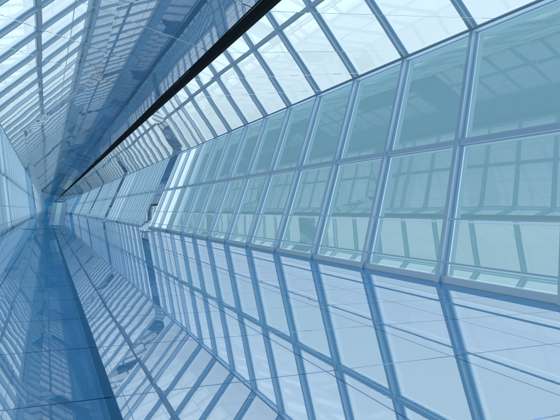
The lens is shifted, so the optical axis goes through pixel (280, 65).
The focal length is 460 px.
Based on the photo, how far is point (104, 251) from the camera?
34.7 ft

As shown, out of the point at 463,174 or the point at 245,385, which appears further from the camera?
the point at 463,174

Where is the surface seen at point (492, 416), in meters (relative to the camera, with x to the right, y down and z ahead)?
(1.02, 1.68, 2.22)

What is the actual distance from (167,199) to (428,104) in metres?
35.3

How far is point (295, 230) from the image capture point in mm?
34695

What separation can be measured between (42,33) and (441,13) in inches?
289

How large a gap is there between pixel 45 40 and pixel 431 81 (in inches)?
1895

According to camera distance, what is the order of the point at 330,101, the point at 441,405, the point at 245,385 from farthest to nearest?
the point at 330,101, the point at 245,385, the point at 441,405

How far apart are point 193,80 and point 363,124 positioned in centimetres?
3706

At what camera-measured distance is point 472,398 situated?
243 cm

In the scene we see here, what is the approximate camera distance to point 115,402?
7.34 ft

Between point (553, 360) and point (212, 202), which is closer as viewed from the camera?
point (553, 360)

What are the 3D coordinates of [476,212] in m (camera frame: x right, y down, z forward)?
(20.72, 15.51, 48.92)

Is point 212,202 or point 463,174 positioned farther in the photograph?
point 463,174

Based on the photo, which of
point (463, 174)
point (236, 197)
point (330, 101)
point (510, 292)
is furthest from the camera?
point (463, 174)

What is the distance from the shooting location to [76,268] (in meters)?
7.33

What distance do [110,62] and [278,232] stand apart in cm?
639

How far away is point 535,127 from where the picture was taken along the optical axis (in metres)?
6.84

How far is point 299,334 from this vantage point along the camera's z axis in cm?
365

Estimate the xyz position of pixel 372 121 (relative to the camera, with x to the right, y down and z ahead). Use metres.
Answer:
(9.13, 5.55, 45.90)

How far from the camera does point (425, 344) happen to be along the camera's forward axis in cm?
349

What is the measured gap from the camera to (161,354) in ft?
9.92

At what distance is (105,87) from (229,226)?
7174 mm
